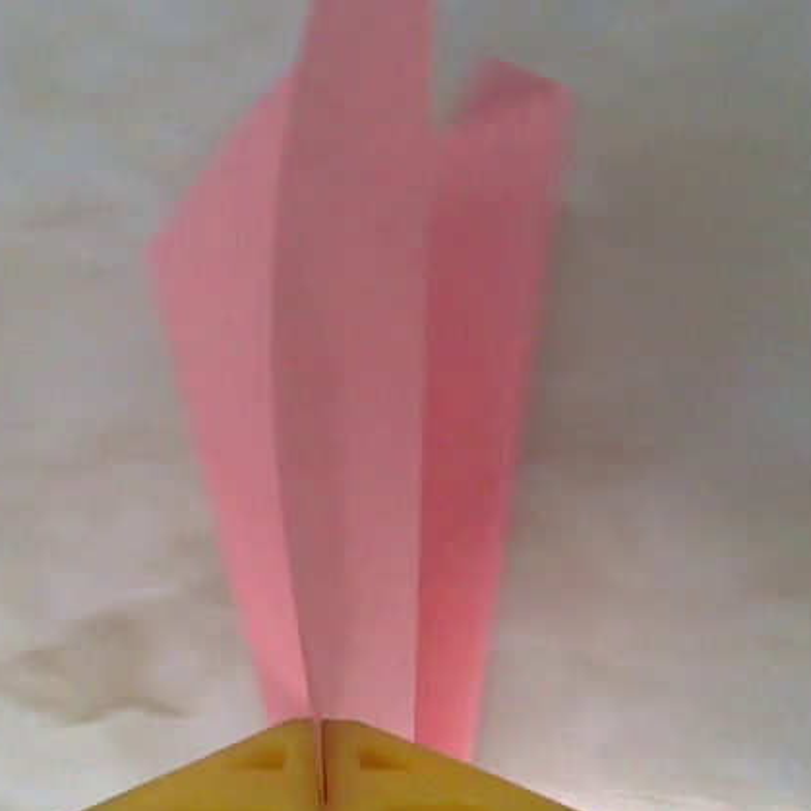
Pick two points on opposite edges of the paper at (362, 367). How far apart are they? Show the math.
Real size ≈ 7.3 cm
Edge pixels: (172, 339), (525, 391)
Size in the image = √((525 − 172)² + (391 − 339)²) = 357 px
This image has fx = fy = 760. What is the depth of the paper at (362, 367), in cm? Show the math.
Depth = focal length × real size ÷ size in the image = 760 × 7.3 ÷ 357 = 15.5 cm
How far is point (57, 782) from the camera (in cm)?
19.2
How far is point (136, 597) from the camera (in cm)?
17.4
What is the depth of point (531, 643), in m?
0.141
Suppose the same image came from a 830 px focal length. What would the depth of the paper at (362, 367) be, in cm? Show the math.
Depth = focal length × real size ÷ size in the image = 830 × 7.3 ÷ 357 = 17.0 cm
